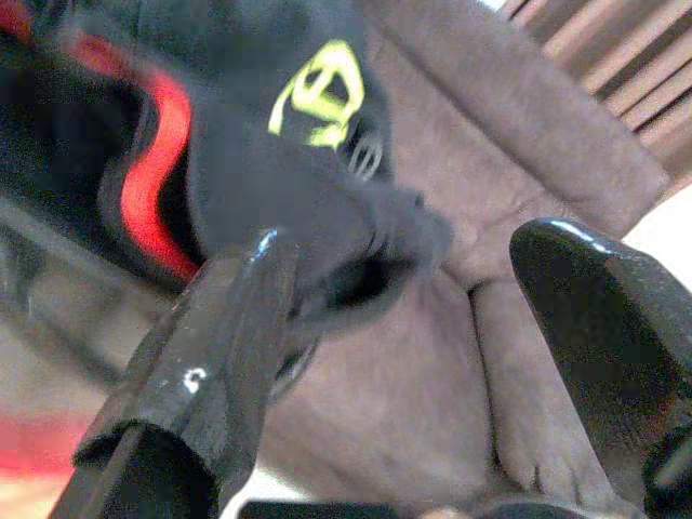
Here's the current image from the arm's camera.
**Question:** Please report the distance between the lens and the spot at (559, 350). (in cm) Number only.
**Answer:** 8.7

**Question:** Can you measure the spot at (617, 80) to the spot at (661, 115) in cm? Number only.
**Answer:** 14.5

**Question:** Of the spot at (505, 477) and the spot at (622, 162), which one is farther from the camera?
**Answer:** spot at (622, 162)

**Question:** Estimate the camera's range to the spot at (661, 115). (in cm) Number only.
**Answer:** 105.4

**Question:** How far are the spot at (505, 477) and the spot at (622, 162) from each other in cm? Number only.
**Answer:** 75.9

**Question:** Between the spot at (225, 461) and the spot at (559, 350), how far is it in cm? Number only.
**Answer:** 6.6

**Question:** How far from the camera would you say the spot at (225, 461) is in cm? Number only.
**Answer:** 6.1

**Question:** Find the depth of the spot at (464, 102). (in cm) Number only.
**Answer:** 98.0

